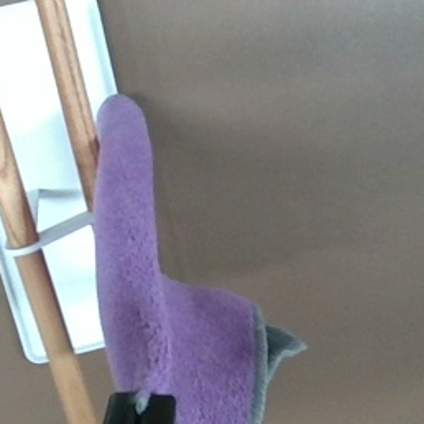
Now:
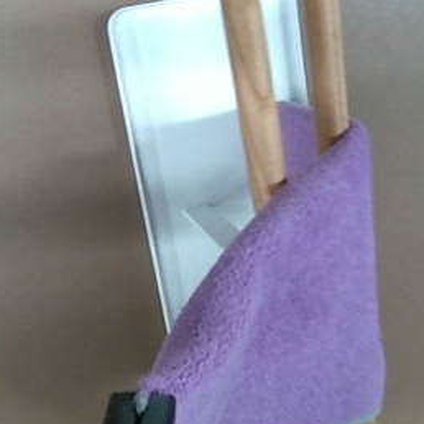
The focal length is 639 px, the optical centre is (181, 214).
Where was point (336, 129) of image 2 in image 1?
[74, 115]
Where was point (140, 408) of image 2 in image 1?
on the gripper
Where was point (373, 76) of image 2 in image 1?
[186, 71]
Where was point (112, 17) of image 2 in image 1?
out of view
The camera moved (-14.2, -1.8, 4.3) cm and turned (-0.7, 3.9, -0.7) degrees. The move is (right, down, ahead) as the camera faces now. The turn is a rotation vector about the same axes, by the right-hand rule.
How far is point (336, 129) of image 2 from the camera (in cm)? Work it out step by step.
Same point in image 1: (74, 115)
Lens distortion: small
With the camera's turn undone = (74, 115) rotated by (0.7, -3.9, 0.7) degrees = (30, 104)
Shift in x = 30 − 336 = -306 px
Pixels from centre = 30 − 181 = -151 px
Depth = (focal length × move right − pixels from centre × move ahead) / shift = (639 × (-14.2) − (-151) × 4.3) / (-306) = (-9073.8 − (-649.3)) / (-306) = -8424.5 / (-306) = 27.5 cm
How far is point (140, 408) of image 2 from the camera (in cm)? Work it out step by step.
Same point in image 1: it moves with the camera, so can't triangulate
Estimated depth ≈ 15.1 cm
